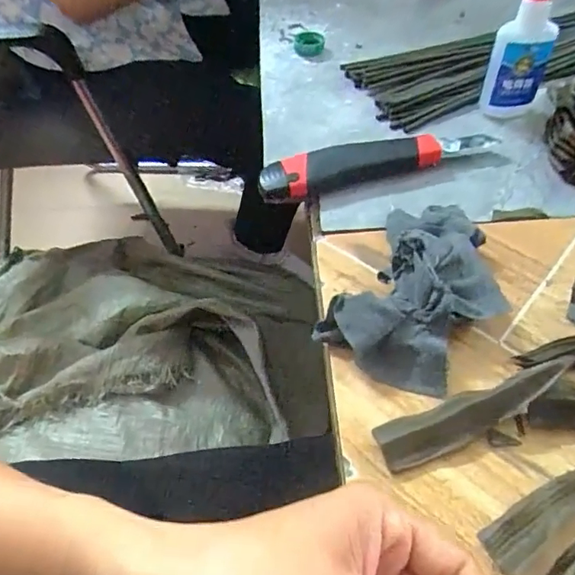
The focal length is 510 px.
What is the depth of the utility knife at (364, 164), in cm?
39.8
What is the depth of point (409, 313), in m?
0.294
